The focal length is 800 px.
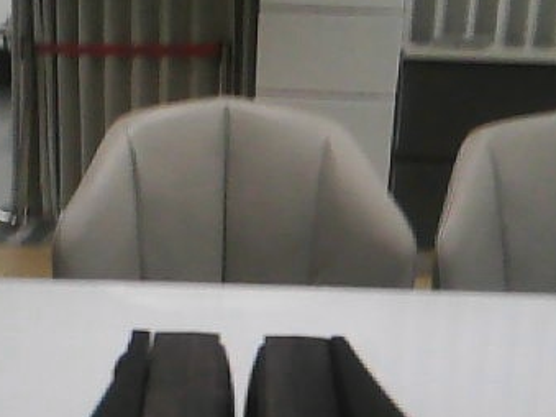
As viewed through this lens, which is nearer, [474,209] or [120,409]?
[120,409]

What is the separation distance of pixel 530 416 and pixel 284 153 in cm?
60.5

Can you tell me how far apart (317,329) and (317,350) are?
0.68m

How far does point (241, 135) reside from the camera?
3.824 ft

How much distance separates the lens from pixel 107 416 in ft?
0.30

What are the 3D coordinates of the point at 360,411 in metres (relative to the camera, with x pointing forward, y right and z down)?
(0.092, 0.009, 0.023)

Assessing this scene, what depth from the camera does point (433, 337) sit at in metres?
0.77

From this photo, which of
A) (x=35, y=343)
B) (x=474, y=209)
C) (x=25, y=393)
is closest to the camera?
(x=25, y=393)

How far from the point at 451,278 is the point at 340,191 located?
18.9 cm

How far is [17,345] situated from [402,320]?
36.9cm

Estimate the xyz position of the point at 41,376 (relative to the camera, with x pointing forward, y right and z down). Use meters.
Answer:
(0.642, -0.190, 0.135)

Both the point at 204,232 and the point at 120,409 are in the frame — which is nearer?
the point at 120,409

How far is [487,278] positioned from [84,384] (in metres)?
0.67

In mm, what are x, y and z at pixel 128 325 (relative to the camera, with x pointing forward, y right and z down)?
(754, -141, 111)

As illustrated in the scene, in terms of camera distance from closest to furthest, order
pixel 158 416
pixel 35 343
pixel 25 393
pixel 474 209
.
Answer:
pixel 158 416, pixel 25 393, pixel 35 343, pixel 474 209

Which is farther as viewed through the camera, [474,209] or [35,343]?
[474,209]

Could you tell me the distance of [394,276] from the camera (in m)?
1.07

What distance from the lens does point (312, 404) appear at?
9.8cm

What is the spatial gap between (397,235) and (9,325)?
538 millimetres

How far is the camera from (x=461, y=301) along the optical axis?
87.6 centimetres

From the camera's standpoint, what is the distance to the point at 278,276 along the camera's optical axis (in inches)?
45.00

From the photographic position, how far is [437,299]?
87.7 centimetres

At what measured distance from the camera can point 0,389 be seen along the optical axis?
619 mm
